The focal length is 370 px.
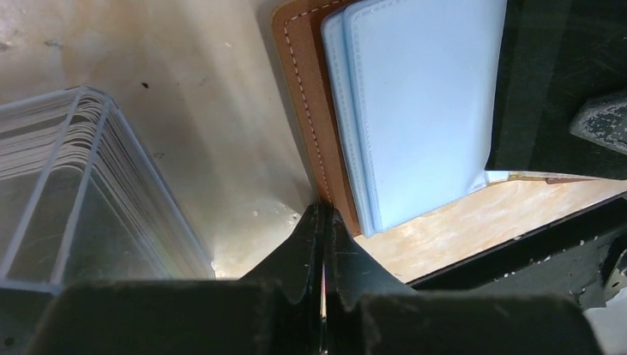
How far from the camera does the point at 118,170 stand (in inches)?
3.66

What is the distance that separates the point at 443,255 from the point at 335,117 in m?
0.121

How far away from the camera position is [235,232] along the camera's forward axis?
147 mm

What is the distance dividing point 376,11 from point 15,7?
3.36 inches

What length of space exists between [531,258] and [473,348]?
247mm

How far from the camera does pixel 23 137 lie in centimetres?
8.4

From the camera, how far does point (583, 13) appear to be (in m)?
0.110

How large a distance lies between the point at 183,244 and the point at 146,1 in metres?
0.082

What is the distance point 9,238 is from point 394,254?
0.521 ft

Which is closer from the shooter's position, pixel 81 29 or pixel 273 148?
pixel 81 29

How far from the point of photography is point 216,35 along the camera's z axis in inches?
3.85

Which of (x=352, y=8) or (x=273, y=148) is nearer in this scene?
(x=352, y=8)

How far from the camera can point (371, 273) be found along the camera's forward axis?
8.2cm

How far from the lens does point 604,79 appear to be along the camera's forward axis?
0.120 metres

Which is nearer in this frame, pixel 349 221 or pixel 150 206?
pixel 150 206

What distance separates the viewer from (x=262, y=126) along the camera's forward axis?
0.392ft

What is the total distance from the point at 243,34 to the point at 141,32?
2.5cm

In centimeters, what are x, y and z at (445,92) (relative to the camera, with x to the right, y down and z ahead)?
(4.5, -2.9, 12.3)

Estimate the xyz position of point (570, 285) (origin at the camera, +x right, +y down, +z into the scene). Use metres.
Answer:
(0.193, 0.081, 0.272)

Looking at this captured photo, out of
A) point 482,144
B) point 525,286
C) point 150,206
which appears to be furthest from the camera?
point 525,286

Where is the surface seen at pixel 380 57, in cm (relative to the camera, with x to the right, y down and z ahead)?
(2.0, -3.5, 10.7)

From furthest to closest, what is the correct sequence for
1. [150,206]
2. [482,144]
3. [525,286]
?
1. [525,286]
2. [482,144]
3. [150,206]

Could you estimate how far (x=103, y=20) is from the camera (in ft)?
0.291
